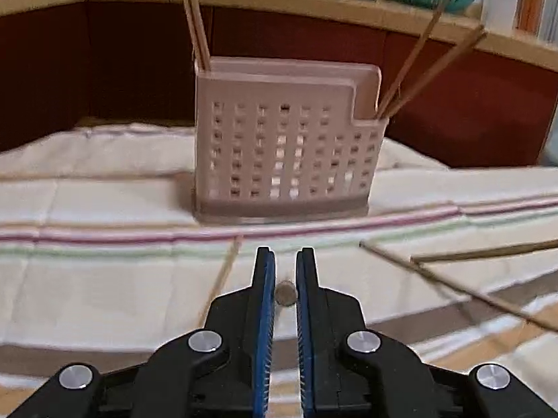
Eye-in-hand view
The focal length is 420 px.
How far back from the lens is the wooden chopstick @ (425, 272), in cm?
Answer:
Around 34.7 cm.
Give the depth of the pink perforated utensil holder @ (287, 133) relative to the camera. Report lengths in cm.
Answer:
Close to 36.3 cm.
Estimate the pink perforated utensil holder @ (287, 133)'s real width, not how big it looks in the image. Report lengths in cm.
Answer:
roughly 17.6 cm
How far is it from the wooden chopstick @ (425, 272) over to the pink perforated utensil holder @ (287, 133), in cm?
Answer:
They're about 17.6 cm apart.
